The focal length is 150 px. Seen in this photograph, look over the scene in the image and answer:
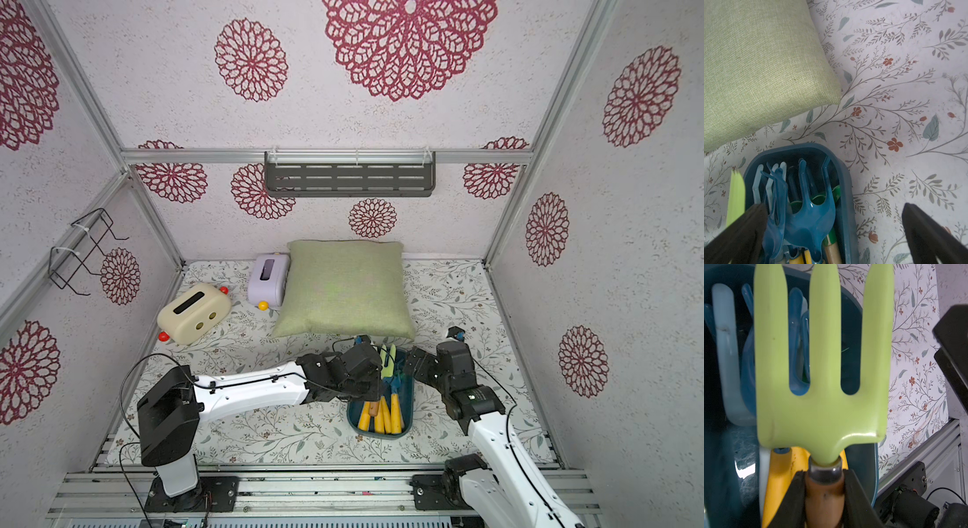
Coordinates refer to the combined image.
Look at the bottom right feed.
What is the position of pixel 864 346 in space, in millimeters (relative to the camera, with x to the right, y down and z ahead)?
(13, -23, 73)

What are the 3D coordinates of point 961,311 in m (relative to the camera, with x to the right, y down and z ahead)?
(0.063, -0.040, 0.078)

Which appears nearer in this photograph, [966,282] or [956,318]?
[956,318]

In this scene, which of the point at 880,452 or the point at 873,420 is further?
the point at 880,452

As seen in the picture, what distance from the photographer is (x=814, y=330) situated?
0.067 metres

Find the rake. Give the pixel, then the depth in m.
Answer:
(821, 401), 0.068 m

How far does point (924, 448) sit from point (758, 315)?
0.421m

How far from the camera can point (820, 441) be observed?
68 millimetres

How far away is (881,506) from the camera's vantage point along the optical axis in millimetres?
271

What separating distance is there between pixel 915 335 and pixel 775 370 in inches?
13.31

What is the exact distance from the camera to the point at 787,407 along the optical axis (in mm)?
66

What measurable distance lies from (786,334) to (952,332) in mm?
85

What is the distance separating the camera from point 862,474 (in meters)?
0.194

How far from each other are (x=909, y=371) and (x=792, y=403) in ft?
1.018

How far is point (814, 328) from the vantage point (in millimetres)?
67

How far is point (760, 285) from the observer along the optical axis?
0.062m

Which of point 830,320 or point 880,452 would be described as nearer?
point 830,320

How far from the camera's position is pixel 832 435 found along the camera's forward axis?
2.71 inches
